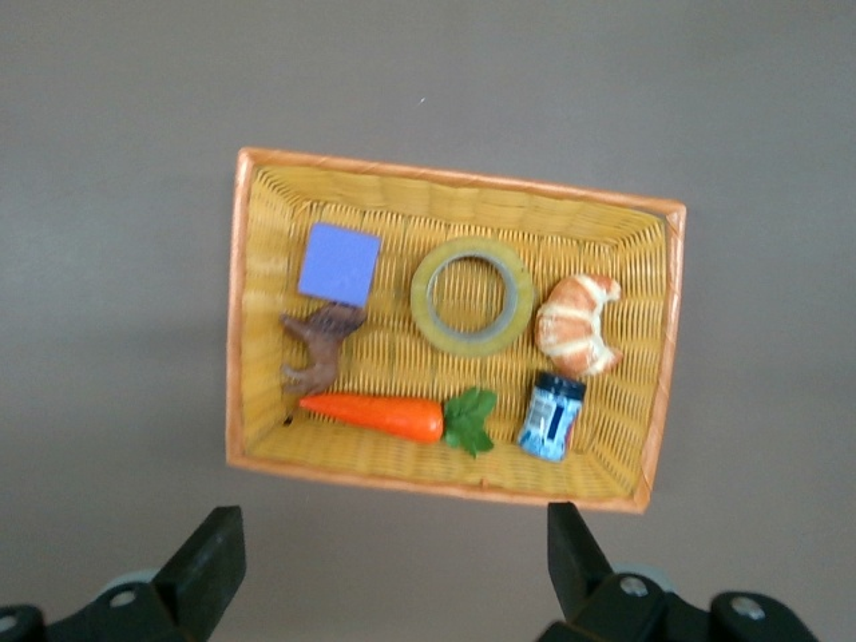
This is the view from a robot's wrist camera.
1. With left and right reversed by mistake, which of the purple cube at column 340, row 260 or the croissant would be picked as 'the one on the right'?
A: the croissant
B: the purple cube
B
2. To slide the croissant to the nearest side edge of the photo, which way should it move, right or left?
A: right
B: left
A
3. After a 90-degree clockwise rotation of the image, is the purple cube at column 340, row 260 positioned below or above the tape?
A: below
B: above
B
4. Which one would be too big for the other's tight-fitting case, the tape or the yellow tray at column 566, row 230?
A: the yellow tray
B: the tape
A
